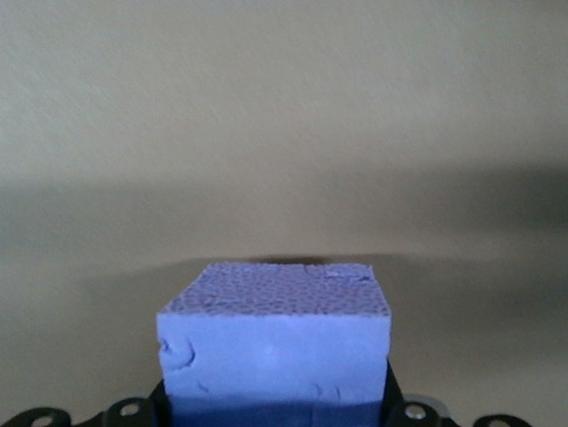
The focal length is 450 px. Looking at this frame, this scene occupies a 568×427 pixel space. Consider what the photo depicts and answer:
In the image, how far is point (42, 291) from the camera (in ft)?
0.64

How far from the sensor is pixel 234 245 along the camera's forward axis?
0.20 m

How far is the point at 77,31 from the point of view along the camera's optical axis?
0.18 m

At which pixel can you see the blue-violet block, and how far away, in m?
(275,351), 0.118 m

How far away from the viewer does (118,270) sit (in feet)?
0.64

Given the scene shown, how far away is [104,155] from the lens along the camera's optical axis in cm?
18.8

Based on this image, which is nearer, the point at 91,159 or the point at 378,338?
the point at 378,338

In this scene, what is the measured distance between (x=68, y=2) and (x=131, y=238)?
9.5cm

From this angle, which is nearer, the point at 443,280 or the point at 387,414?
the point at 387,414

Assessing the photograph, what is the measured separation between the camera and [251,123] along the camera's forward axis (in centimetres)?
18.8

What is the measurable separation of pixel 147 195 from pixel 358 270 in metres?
0.09

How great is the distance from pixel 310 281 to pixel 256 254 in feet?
0.15

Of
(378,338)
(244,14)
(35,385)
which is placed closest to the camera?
(378,338)

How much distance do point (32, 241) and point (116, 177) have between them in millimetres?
44

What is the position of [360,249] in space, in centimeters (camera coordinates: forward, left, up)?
(19.7, -3.4, -1.6)

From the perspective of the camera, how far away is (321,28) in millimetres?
183

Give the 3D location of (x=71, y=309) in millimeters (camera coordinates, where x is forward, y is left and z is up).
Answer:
(197, 90, -41)

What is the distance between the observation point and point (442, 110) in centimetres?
18.9
